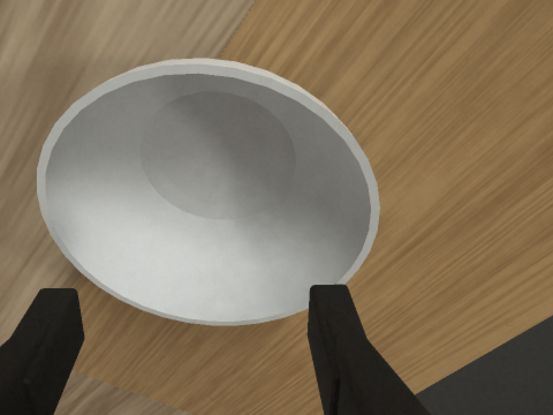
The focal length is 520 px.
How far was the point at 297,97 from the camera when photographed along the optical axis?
15.3 centimetres

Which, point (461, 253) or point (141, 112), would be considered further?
point (461, 253)

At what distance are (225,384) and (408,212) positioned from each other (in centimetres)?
17.5

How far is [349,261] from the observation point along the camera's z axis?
201 millimetres

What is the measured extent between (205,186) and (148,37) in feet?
0.22

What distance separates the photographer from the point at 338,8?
7.00 inches

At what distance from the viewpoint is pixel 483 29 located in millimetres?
183

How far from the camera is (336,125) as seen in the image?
15.9 centimetres

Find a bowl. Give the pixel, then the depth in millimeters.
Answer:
(207, 191), 225 millimeters

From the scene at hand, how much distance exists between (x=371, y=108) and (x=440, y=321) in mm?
139

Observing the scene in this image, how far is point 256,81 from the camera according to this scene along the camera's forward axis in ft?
0.49

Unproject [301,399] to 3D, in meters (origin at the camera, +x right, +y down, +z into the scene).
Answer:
(0.016, 0.126, 0.343)

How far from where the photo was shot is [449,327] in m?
0.29

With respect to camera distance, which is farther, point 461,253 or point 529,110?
point 461,253

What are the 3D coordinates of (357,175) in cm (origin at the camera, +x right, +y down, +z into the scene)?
(2.8, -1.1, 18.3)

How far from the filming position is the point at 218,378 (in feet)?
1.08

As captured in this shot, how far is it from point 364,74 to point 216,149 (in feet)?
0.21

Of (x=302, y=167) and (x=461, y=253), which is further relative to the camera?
(x=461, y=253)
